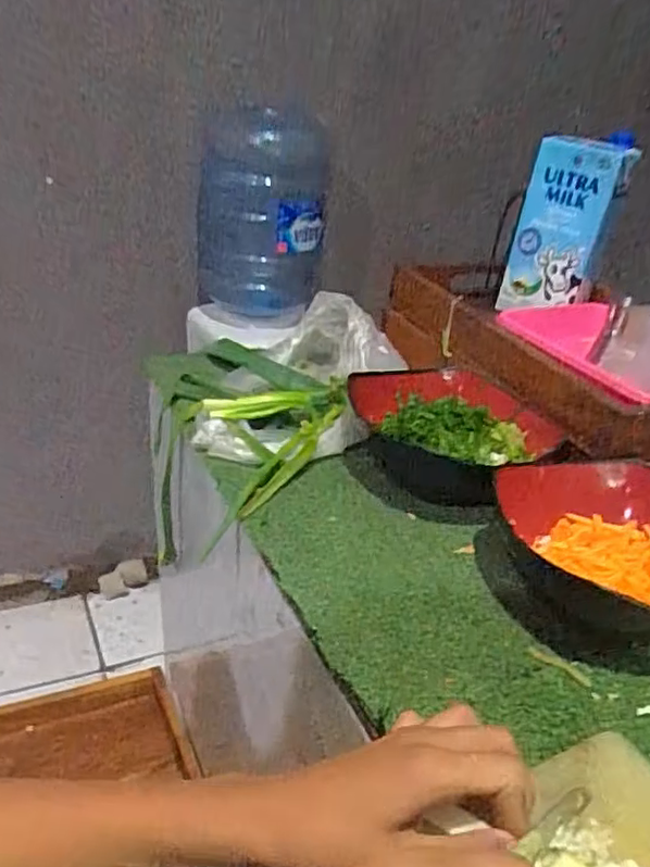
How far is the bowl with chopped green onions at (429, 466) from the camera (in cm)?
65.2
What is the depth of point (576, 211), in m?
0.797
